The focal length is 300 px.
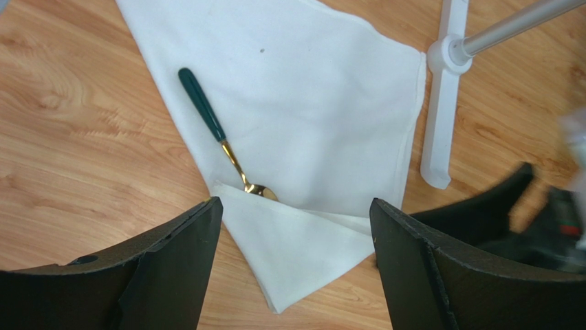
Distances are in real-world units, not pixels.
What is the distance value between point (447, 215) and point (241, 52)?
268 millimetres

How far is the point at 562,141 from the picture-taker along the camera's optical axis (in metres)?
0.490

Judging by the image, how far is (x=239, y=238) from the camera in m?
0.297

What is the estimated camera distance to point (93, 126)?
28.4 centimetres

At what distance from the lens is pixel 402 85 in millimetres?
394

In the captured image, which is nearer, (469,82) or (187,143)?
(187,143)

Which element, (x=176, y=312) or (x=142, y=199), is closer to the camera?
(x=176, y=312)

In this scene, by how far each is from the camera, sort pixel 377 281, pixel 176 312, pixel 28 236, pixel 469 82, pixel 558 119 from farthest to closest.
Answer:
pixel 558 119
pixel 469 82
pixel 377 281
pixel 28 236
pixel 176 312

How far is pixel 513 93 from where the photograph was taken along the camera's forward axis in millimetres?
464

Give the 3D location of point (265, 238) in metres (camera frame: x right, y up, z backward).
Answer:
(-0.033, -0.073, -0.306)

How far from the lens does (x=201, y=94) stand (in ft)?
1.011

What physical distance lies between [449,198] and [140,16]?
434mm

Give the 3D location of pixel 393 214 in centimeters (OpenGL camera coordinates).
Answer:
(3.8, -1.9, -11.9)

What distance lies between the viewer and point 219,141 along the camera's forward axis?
0.314 m

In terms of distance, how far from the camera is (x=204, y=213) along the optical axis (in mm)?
120

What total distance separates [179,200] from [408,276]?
0.258 meters

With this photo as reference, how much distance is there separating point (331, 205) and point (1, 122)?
327 millimetres

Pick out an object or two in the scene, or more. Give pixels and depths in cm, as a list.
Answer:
- white pole stand (441, 124): 39.0 cm
- spoon (223, 137): 31.4 cm
- desk (83, 137): 28.1 cm
